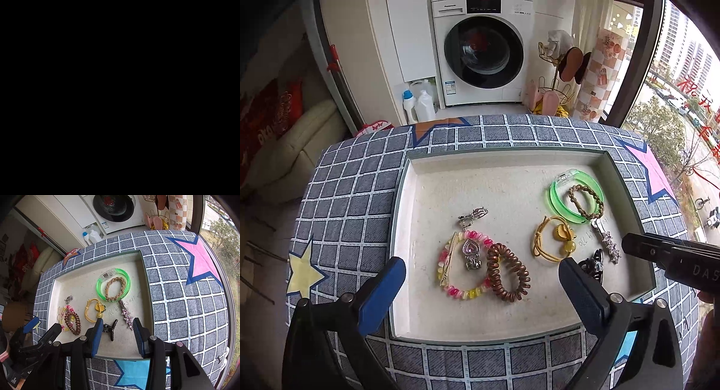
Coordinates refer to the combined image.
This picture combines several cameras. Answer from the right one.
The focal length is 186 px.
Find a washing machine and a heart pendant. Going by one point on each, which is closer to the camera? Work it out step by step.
Washing machine: at (482, 51), depth ~ 79.6 cm
Heart pendant: at (470, 249), depth ~ 19.0 cm
Depths: 19.0 < 79.6
Closer to the camera: heart pendant
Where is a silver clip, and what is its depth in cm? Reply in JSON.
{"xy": [473, 214], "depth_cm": 20.1}
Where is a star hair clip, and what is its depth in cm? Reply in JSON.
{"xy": [606, 240], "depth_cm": 19.0}
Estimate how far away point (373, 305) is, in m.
0.069
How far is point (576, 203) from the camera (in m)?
0.202
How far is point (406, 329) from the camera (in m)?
0.143
